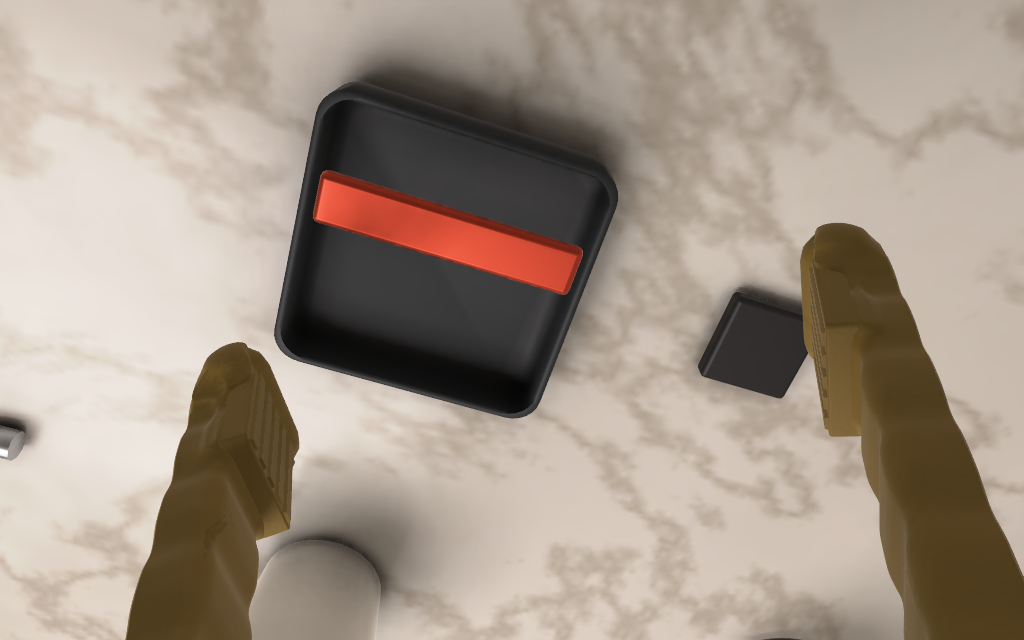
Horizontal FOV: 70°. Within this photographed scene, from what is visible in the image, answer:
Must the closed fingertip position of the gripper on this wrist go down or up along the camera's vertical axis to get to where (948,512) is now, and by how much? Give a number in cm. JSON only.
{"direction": "down", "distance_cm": 1.8}

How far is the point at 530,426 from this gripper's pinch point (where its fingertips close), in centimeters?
11.8

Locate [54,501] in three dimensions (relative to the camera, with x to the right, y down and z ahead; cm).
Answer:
(-19.4, 7.7, 30.8)

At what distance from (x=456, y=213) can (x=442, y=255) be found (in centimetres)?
1.3

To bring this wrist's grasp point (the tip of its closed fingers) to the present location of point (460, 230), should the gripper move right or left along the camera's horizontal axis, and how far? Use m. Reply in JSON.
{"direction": "left", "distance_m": 0.019}

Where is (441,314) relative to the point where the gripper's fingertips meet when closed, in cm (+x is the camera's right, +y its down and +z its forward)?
(-3.1, -0.8, 8.6)

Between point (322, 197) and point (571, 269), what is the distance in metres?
0.07

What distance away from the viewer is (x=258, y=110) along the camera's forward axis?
0.24 metres

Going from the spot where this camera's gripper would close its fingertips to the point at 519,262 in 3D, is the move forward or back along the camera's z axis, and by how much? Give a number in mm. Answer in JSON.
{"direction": "forward", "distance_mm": 28}

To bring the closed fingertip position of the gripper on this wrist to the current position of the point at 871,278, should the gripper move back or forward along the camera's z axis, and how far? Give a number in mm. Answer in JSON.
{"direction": "back", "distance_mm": 31}

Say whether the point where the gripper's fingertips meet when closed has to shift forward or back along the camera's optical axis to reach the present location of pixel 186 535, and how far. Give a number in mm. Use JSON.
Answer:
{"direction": "back", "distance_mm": 56}

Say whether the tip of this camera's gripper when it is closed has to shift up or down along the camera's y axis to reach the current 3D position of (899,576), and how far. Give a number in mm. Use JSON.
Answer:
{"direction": "down", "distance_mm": 30}

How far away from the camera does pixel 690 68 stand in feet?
0.75

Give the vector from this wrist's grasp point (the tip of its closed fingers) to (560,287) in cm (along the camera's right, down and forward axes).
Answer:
(0.9, -1.5, 3.1)

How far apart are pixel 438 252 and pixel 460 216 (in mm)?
12

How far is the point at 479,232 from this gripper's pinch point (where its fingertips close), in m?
0.04

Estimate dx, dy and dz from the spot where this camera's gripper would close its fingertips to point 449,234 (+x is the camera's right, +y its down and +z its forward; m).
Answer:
(-0.022, -0.029, 0.025)

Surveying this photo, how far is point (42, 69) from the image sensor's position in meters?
0.23

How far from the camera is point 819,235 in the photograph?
155mm

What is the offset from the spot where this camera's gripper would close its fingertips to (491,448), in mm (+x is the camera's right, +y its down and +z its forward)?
(-13, 46, 117)
